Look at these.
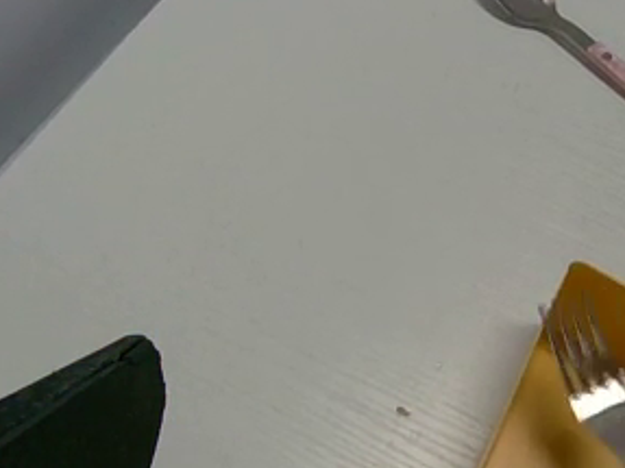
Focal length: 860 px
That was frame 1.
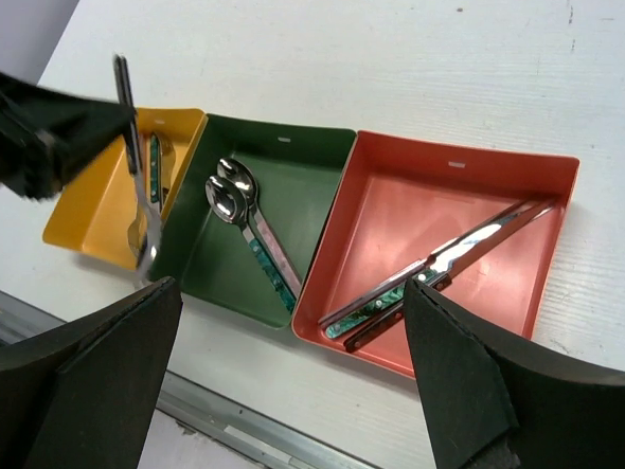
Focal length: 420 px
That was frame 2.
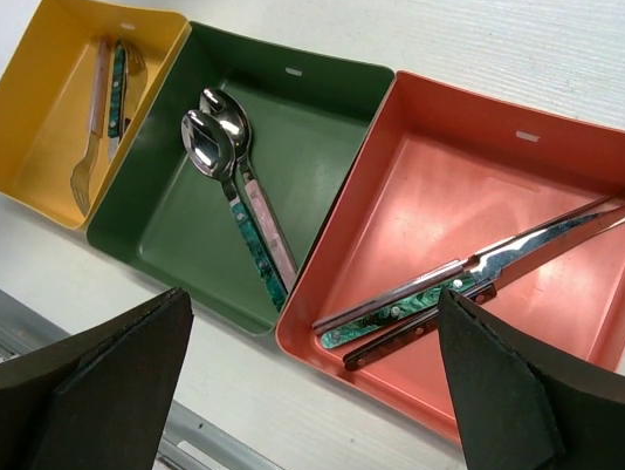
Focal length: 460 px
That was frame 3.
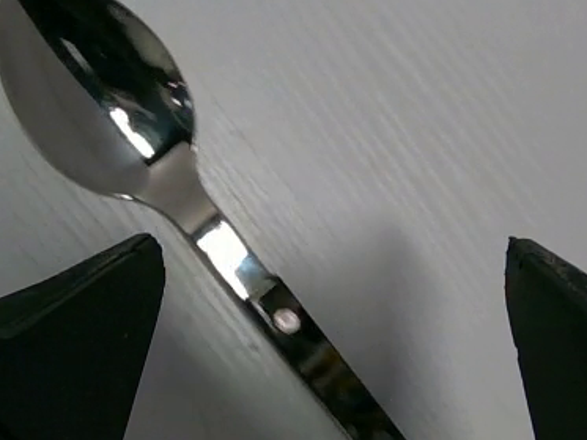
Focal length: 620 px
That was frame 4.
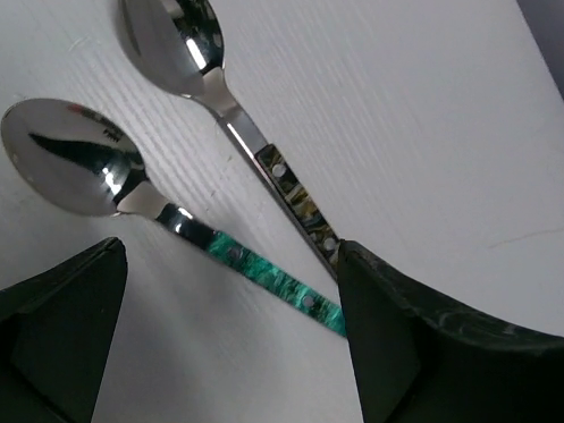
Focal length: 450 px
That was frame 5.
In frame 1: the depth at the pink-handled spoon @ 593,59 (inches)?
19.9 inches, roughly.
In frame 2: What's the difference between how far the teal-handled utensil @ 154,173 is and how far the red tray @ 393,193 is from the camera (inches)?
Something like 4.8 inches.
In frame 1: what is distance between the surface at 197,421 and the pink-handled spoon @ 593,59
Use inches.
About 12.3 inches, straight-line.
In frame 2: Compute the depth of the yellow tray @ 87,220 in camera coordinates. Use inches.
It's about 22.2 inches away.
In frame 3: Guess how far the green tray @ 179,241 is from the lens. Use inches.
Maybe 15.9 inches.
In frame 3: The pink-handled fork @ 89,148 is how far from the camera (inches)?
17.8 inches.
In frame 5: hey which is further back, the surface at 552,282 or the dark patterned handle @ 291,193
That would be the surface at 552,282.
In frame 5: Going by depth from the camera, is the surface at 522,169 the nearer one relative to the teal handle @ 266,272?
Nope
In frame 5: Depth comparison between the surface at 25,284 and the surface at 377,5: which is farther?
That would be the surface at 377,5.
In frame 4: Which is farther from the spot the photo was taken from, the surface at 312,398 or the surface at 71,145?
The surface at 312,398 sits farther back.
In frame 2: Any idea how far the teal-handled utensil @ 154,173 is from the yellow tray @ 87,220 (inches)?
Roughly 4.7 inches.
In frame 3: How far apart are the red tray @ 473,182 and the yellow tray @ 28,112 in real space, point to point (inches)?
About 17.3 inches, straight-line.
